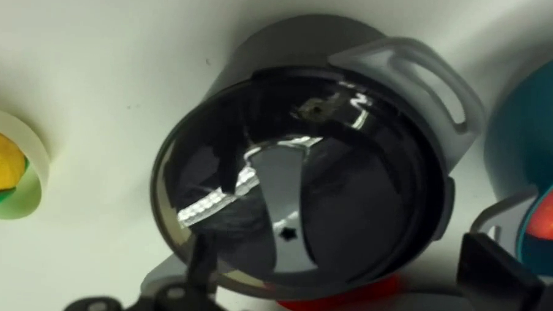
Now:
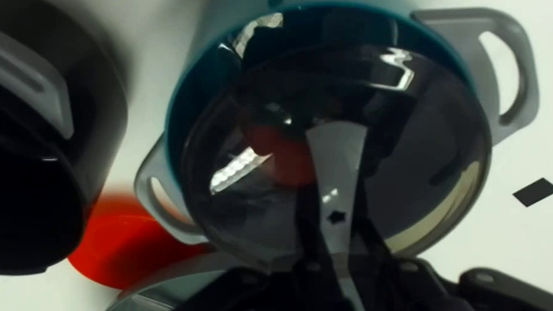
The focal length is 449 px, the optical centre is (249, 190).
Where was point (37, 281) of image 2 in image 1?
hidden
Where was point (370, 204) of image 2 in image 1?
moved
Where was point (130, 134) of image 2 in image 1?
hidden
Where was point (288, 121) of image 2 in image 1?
moved
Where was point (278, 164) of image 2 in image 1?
moved
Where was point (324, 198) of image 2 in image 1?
moved
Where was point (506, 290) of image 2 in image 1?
on the gripper
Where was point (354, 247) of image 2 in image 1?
on the gripper
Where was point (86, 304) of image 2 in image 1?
out of view
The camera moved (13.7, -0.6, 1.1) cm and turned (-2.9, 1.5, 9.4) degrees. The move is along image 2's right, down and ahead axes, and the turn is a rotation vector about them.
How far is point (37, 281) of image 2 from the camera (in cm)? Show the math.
Match in image 1: hidden, so can't triangulate
Depth ≈ 36.4 cm
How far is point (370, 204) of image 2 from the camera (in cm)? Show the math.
Match in image 1: it moved, so can't triangulate
Depth ≈ 16.8 cm
